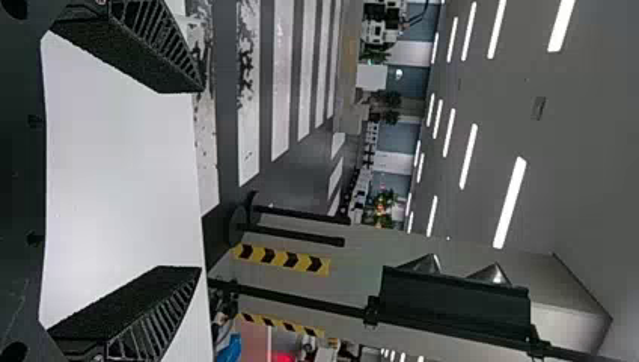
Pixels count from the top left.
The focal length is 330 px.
The estimated depth of the spot at pixel <442, 198> from the camera is 8.0 m.
From the spot at pixel <442, 198> to the spot at pixel <511, 296> it is 6.8 m.
For the spot at pixel <511, 296> versus the spot at pixel <344, 52>, closer to the camera is the spot at pixel <511, 296>.
